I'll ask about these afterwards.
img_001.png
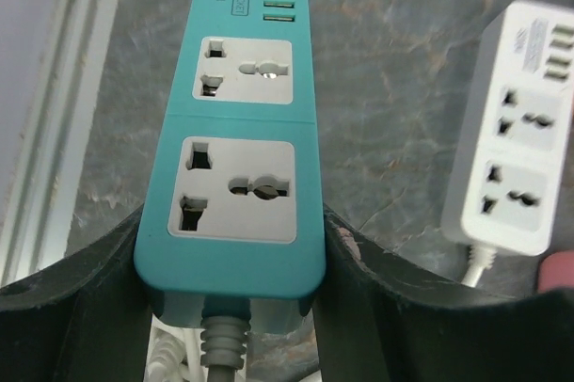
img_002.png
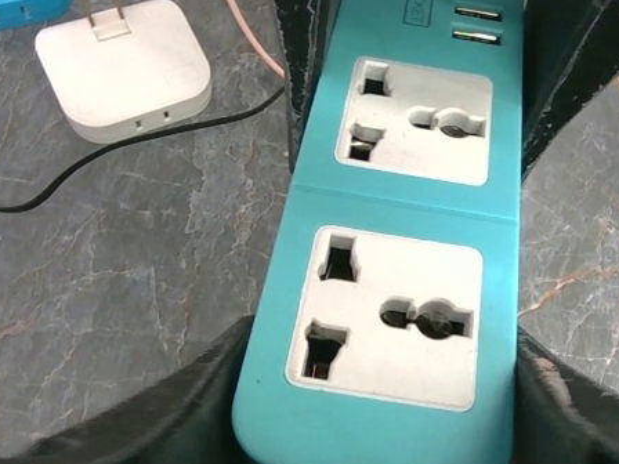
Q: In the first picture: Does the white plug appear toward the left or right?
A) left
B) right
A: B) right
